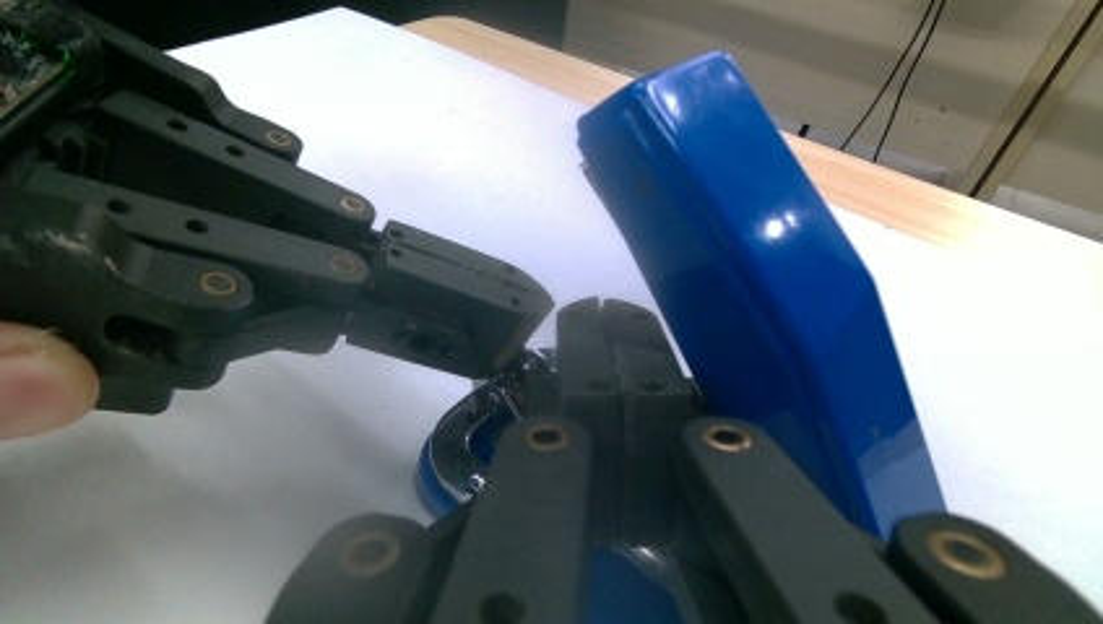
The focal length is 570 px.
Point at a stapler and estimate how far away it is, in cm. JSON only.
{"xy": [755, 261], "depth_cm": 6.8}
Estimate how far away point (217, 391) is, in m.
0.164
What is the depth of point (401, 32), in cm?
38.0
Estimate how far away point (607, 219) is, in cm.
23.4
